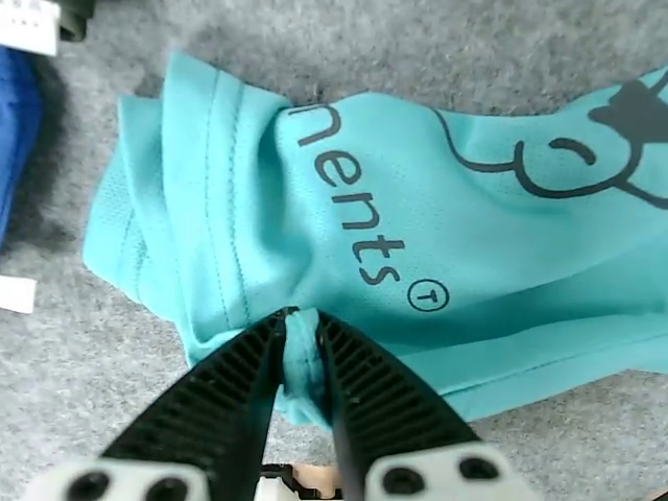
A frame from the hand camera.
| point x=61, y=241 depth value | 16.8 cm |
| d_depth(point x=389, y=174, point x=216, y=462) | 5.1 cm |
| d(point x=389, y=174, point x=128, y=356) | 13.5 cm |
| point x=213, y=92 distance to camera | 11.8 cm |
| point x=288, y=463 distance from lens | 22.7 cm |
